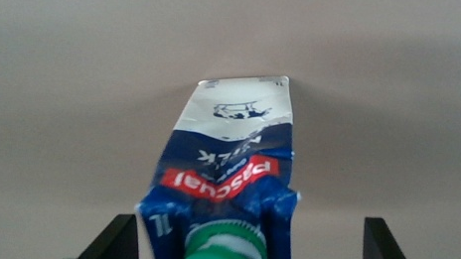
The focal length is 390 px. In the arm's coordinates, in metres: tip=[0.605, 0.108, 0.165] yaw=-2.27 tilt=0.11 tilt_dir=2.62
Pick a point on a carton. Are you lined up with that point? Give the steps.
Carton: pixel (230, 170)
Where the gripper would land: (254, 226)
Gap right in the image ≈ -0.010 m
Gap up in the image ≈ 0.021 m
Image right, in the arm's axes = (cos(yaw), sin(yaw)) = (cos(-2.27), sin(-2.27)) = (-0.644, -0.765)
Image up, in the arm's axes = (-sin(yaw), cos(yaw)) = (0.765, -0.644)
Move = gap right × image right + gap up × image up = -0.010 × (-0.644, -0.765) + 0.021 × (0.765, -0.644) = (0.023, -0.006) m
Goal = tip + move = (0.605, 0.108) + (0.023, -0.006) = (0.628, 0.102) m
Length of the move = √(0.023² + (-0.006)²) = 0.024 m
Lined up (within 0.02 m)? 0.024 ≥ 0.02, so no
